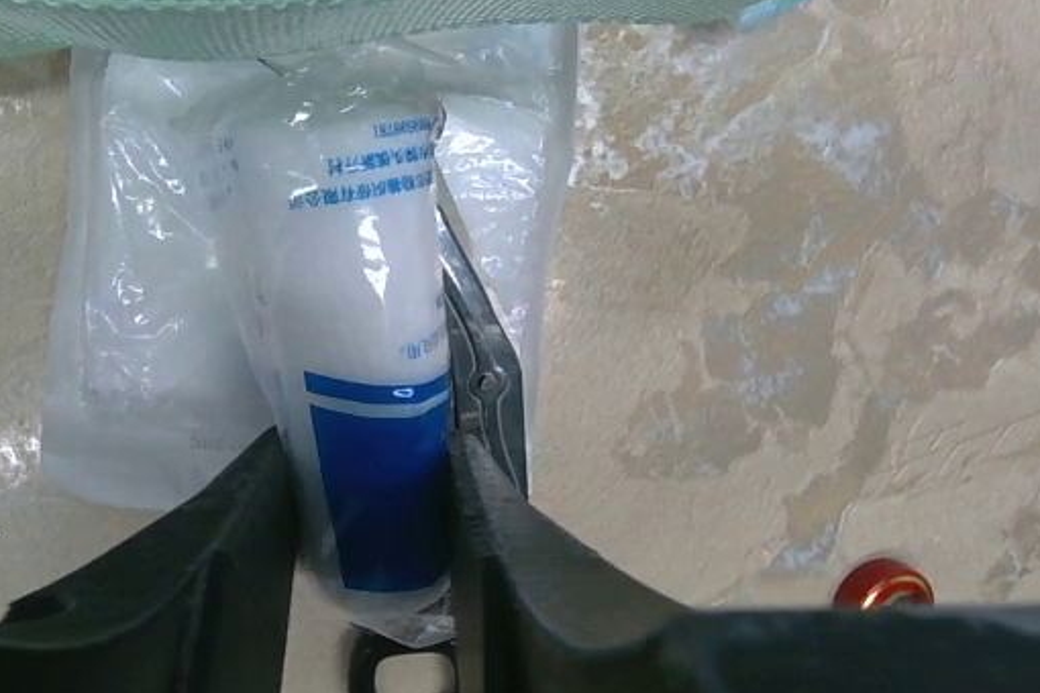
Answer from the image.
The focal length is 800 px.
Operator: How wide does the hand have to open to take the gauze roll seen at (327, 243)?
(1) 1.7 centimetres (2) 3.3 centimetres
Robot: (2)
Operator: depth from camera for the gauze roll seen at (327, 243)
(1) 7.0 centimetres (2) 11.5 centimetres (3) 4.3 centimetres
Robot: (2)
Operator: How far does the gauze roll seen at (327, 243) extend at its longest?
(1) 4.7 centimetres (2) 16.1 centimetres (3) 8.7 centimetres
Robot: (3)
